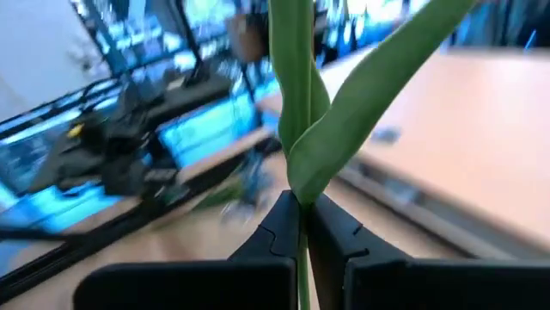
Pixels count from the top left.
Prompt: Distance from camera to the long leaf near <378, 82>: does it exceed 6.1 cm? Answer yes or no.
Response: Yes.

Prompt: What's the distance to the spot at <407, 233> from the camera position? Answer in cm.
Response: Approximately 47 cm.

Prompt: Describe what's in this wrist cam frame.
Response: A green plant stem with long leaves stands upright between dark gripper jaws, with a blurry workspace of pale surfaces and dark equipment behind it.

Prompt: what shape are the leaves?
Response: Long and narrow, strap-like

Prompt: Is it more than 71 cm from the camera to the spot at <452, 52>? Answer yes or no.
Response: Yes.

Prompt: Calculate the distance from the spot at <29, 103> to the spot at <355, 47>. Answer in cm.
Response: Approximately 325 cm.

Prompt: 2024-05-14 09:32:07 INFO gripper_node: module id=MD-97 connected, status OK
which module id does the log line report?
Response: The log line reports module id MD-97.

